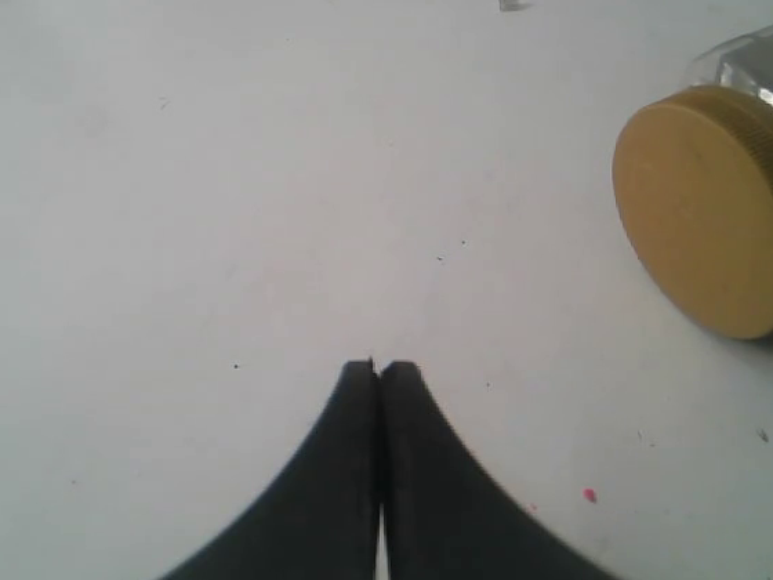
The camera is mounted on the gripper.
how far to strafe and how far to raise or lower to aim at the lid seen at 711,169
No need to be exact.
Roughly 11 centimetres to the right and 1 centimetre up.
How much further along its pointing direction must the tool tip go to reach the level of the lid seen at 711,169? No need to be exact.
Roughly 12 centimetres ahead of the tips.
